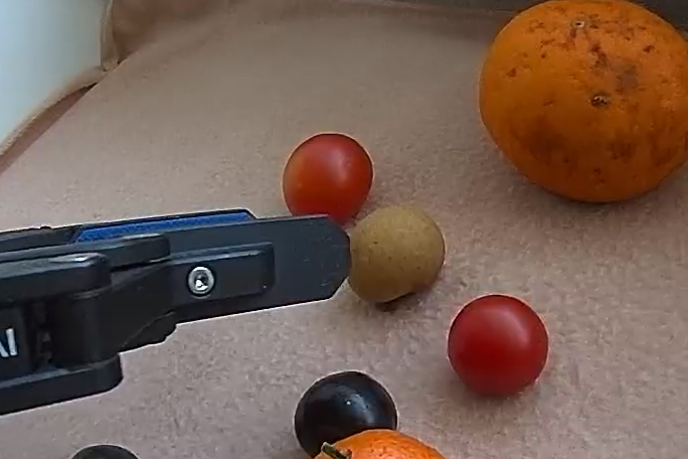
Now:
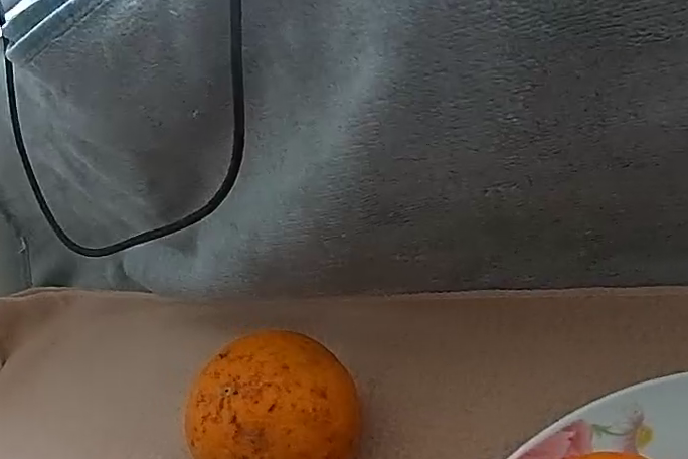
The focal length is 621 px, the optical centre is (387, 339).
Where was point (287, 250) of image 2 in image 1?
out of view
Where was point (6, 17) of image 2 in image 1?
out of view
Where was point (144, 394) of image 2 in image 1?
[346, 83]
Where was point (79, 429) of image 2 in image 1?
[239, 112]
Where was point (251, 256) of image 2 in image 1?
out of view
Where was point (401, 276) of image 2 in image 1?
out of view
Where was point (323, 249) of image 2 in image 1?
out of view
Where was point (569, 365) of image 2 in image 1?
out of view
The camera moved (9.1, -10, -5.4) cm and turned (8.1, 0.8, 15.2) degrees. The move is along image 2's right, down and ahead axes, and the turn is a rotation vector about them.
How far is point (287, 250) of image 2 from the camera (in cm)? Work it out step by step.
Match in image 1: out of view, so can't triangulate
Depth: about 25.7 cm
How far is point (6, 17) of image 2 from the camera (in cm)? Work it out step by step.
Match in image 1: out of view, so can't triangulate
Depth: about 23.3 cm
